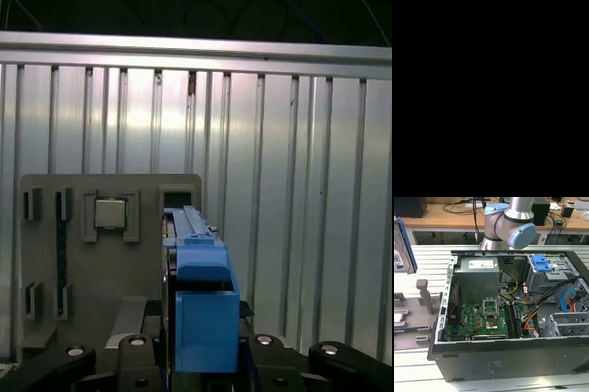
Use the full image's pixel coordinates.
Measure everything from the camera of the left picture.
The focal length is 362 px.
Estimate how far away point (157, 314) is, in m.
0.143
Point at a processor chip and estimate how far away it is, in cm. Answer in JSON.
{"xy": [110, 215], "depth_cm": 40.1}
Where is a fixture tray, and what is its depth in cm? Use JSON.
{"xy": [110, 284], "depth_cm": 41.7}
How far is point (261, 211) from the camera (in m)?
0.424
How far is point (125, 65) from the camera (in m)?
0.419
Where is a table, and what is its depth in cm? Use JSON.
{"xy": [336, 229], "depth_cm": 42.6}
